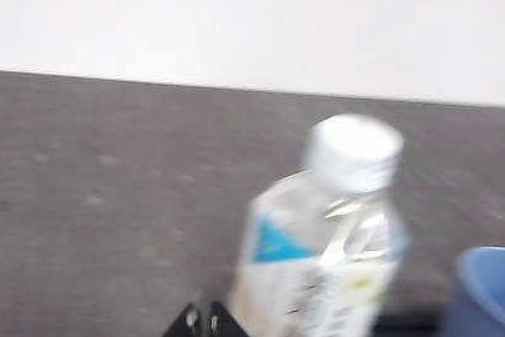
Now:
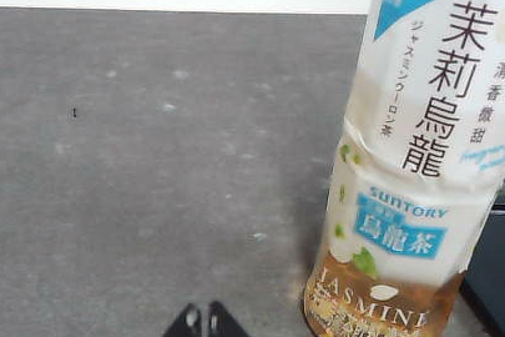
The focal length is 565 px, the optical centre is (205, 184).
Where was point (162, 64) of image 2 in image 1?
[93, 147]
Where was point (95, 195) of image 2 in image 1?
[19, 308]
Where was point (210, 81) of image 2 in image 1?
[136, 170]
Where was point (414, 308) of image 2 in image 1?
out of view
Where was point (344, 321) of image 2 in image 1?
out of view
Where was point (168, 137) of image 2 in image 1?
[93, 238]
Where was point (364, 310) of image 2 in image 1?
out of view
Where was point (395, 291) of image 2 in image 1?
out of view
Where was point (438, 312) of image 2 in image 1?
out of view
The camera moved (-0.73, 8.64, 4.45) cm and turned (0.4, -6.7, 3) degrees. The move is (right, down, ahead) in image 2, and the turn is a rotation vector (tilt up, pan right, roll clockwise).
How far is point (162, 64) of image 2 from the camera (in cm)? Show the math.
Same point in image 1: (93, 147)
Lens distortion: small
Without the rotation = (93, 147) rotated by (-0.4, 6.7, -3) degrees = (159, 156)
Parallax in y = 156 − 64 = 92 px
Pixels from centre = 156 − 184 = -28 px
Depth = (focal length × move down − pixels from centre × move ahead) ÷ parallax = (565 × 8.64 − (-28) × 4.45) ÷ 92 = (4881.6 − (-124.6)) ÷ 92 = 5006.2 ÷ 92 = 54.4 cm
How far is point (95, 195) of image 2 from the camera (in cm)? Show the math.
Same point in image 1: (19, 308)
Lens distortion: small
Without the rotation = (19, 308) rotated by (-0.4, 6.7, -3) degrees = (96, 316)
Parallax in y = 316 − 195 = 121 px
Pixels from centre = 316 − 184 = 132 px
Depth = (focal length × move down − pixels from centre × move ahead) ÷ parallax = (565 × 8.64 − 132 × 4.45) ÷ 121 = (4881.6 − 587.4) ÷ 121 = 4294.2 ÷ 121 = 35.5 cm
